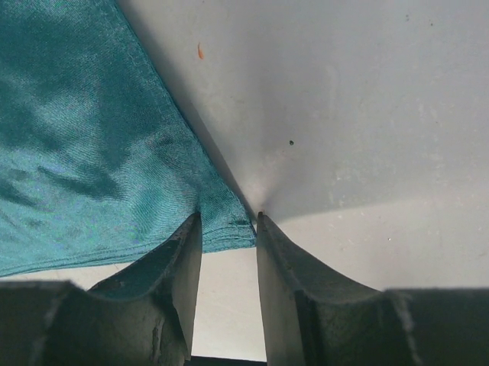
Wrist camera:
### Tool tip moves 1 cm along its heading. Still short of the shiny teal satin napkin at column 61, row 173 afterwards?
yes

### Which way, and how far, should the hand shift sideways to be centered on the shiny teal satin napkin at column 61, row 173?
left: 82 mm

